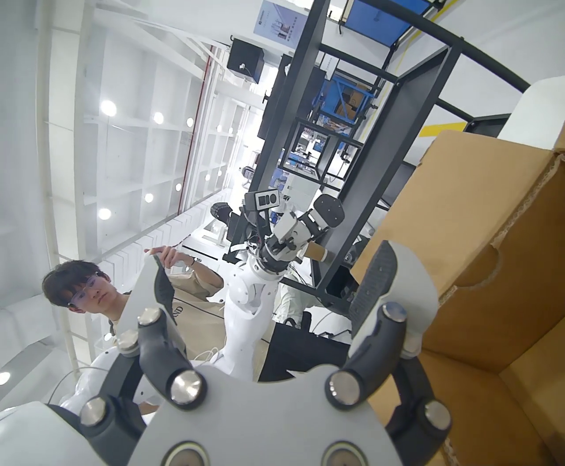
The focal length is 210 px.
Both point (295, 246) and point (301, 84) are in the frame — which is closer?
point (295, 246)

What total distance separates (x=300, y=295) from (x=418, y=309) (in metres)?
1.555

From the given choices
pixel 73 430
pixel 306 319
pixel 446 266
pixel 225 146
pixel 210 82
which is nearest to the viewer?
pixel 446 266

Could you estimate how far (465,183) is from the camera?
7.70 inches

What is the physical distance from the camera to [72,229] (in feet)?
10.468

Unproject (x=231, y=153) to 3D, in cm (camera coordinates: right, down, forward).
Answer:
(-117.4, -222.1, 563.0)

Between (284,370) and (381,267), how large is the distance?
84.6cm

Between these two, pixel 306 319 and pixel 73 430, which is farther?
pixel 306 319

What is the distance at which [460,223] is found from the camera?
0.198 meters

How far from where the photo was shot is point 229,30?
2780 millimetres

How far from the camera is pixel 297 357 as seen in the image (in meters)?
0.811

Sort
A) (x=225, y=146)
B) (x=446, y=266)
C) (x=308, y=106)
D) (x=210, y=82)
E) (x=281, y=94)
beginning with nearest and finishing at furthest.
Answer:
(x=446, y=266) < (x=281, y=94) < (x=308, y=106) < (x=210, y=82) < (x=225, y=146)

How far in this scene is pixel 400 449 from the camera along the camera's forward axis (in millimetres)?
55

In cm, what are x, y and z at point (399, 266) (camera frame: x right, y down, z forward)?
(4.8, 1.2, 8.1)

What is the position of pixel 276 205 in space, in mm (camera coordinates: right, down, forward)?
(1, -55, 393)

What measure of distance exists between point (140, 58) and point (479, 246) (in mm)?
4754

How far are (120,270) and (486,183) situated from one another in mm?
5379

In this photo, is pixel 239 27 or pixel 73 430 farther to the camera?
pixel 239 27

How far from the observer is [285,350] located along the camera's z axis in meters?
0.815

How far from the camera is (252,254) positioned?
15.18 inches

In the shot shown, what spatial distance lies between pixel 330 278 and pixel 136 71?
14.778 feet

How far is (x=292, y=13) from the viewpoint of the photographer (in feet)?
8.559

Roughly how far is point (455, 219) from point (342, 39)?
4.192m
